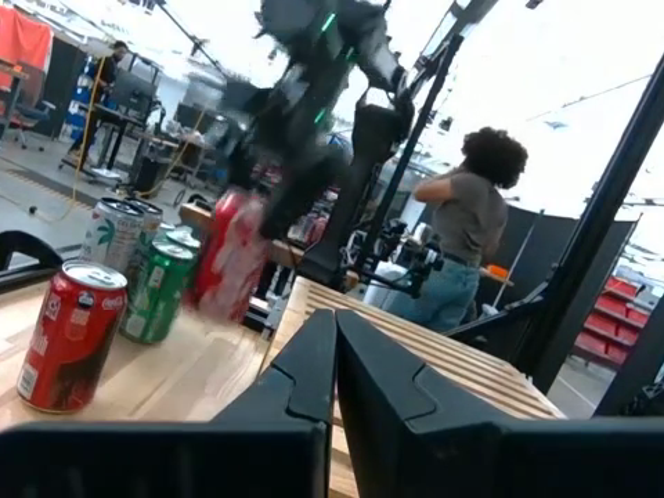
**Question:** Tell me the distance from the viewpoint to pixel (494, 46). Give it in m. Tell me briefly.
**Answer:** In this image, the depth of pixel (494, 46) is roughly 4.62 m.

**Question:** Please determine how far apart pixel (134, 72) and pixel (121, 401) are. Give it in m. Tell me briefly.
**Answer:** The segment joining pixel (134, 72) and pixel (121, 401) has a length of 5.52 m.

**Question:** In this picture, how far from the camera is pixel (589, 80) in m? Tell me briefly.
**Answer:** The distance from the camera to pixel (589, 80) is 4.67 m.

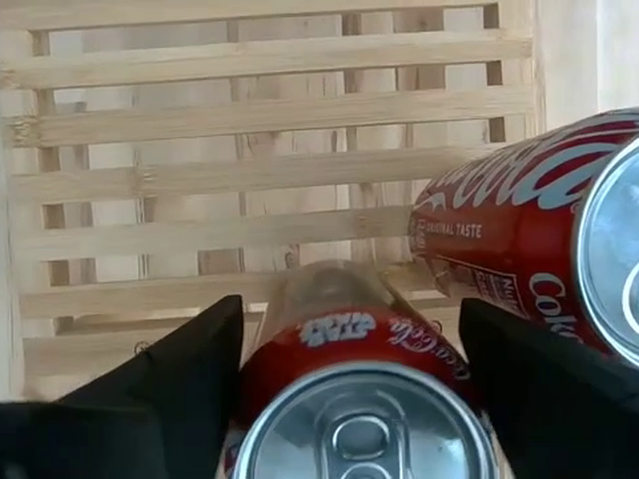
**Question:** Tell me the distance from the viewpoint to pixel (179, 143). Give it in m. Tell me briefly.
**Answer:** In this image, the depth of pixel (179, 143) is roughly 0.20 m.

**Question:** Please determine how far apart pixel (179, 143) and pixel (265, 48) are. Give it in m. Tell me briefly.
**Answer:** The segment joining pixel (179, 143) and pixel (265, 48) has a length of 0.06 m.

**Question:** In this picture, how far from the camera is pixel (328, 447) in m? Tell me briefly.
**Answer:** The distance from the camera to pixel (328, 447) is 0.08 m.

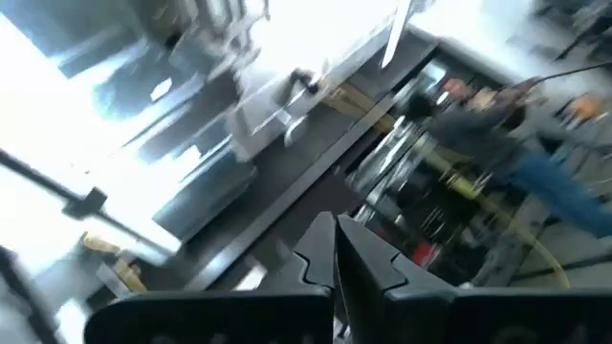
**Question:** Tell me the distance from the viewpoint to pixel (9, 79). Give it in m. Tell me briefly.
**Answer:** In this image, the depth of pixel (9, 79) is roughly 1.48 m.

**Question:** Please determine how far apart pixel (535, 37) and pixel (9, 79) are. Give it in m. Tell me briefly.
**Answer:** The segment joining pixel (535, 37) and pixel (9, 79) has a length of 4.63 m.

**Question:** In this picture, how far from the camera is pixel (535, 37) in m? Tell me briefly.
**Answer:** The distance from the camera to pixel (535, 37) is 3.50 m.

